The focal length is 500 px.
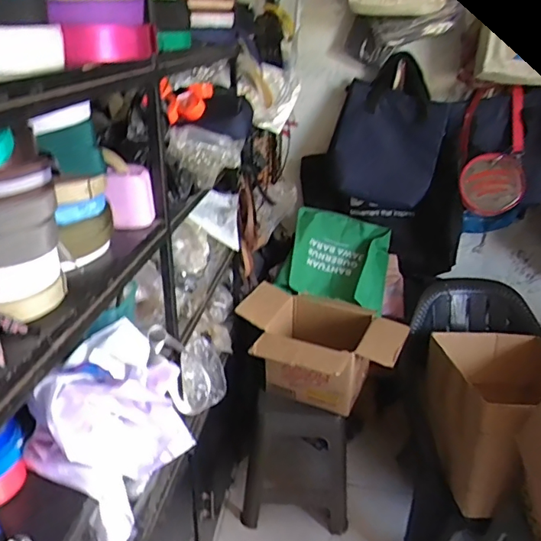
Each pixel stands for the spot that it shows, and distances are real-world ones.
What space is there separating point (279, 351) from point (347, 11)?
1018 mm

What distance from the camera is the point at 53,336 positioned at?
567 millimetres

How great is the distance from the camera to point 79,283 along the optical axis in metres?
0.648

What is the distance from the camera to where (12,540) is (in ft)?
1.951

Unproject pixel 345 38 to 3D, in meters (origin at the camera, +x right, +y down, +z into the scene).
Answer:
(0.233, -0.725, 1.573)

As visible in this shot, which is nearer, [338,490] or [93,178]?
[93,178]

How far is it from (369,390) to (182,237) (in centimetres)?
92.0

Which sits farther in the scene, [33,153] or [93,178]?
[93,178]

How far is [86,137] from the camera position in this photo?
2.264 feet

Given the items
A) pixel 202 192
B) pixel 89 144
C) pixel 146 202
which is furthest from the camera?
pixel 202 192

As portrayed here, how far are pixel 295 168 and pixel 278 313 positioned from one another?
0.550 m

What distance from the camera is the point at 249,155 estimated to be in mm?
1218

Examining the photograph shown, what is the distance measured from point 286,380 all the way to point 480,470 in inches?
22.17

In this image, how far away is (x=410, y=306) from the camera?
171.7 cm

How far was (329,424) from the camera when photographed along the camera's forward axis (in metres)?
1.530

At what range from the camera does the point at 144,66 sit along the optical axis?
70.3 cm

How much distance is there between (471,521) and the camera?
1.354 meters

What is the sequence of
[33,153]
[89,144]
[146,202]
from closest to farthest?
[33,153]
[89,144]
[146,202]

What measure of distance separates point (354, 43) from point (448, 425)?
1168 mm

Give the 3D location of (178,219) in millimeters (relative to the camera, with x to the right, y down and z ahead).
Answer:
(-172, -95, 940)

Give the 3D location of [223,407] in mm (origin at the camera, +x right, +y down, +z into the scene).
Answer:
(-164, 480, 1761)

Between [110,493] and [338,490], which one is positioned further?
[338,490]

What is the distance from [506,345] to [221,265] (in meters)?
0.995
